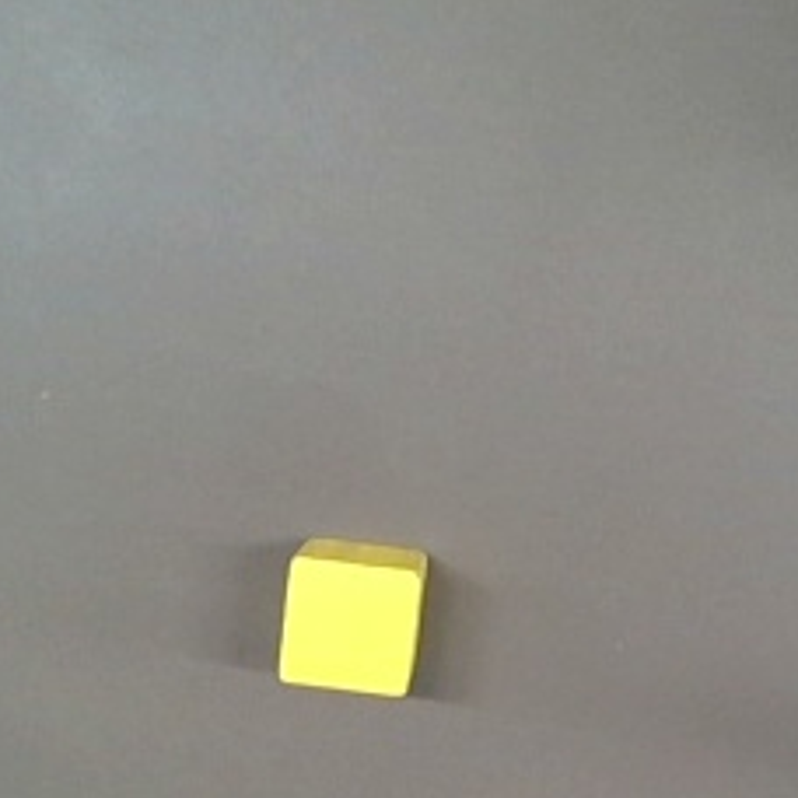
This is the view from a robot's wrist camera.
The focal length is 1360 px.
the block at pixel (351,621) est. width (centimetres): 5.5
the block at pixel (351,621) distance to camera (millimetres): 513
